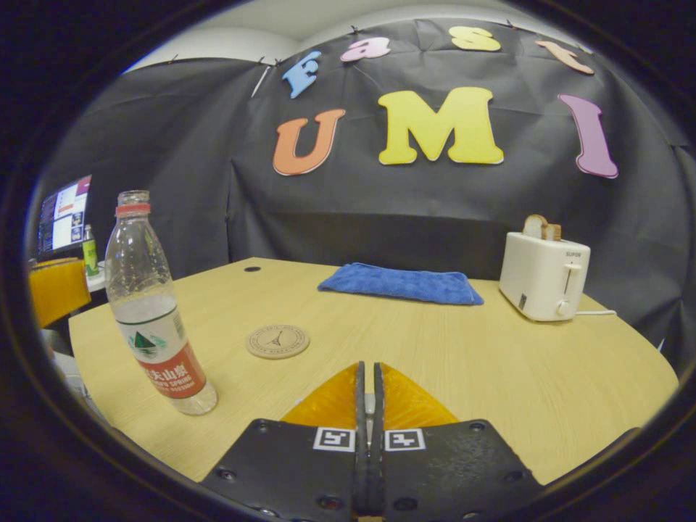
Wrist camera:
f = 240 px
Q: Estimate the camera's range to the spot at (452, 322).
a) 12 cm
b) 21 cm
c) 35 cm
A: c) 35 cm
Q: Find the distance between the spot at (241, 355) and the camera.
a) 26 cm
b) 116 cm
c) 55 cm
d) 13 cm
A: a) 26 cm
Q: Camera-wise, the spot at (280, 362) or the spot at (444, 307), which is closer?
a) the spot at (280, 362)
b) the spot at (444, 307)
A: a) the spot at (280, 362)
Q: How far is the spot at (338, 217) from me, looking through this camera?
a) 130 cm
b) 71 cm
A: b) 71 cm
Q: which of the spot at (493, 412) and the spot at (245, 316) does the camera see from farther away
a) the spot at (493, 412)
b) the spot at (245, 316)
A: b) the spot at (245, 316)
